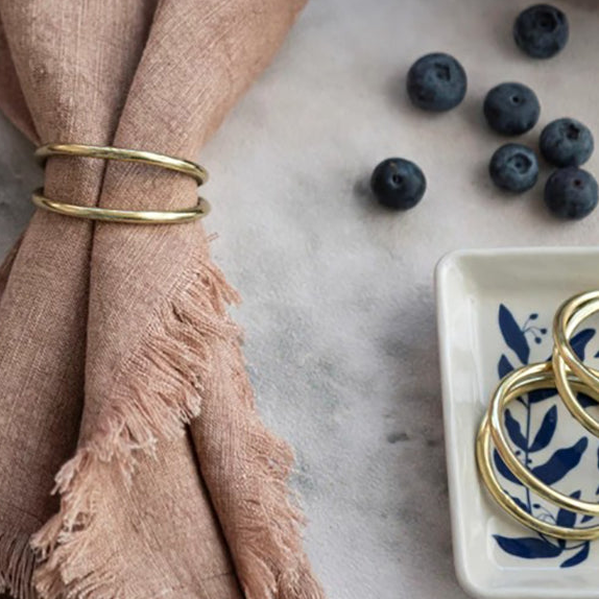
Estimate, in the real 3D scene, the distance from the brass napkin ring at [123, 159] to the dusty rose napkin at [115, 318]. about 4.1 cm
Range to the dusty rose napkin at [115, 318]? about 58.8 cm
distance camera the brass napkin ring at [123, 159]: about 60.6 cm
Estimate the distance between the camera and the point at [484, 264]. about 61.3 cm
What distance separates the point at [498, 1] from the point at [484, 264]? about 8.5 cm
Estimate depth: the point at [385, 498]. about 60.6 cm
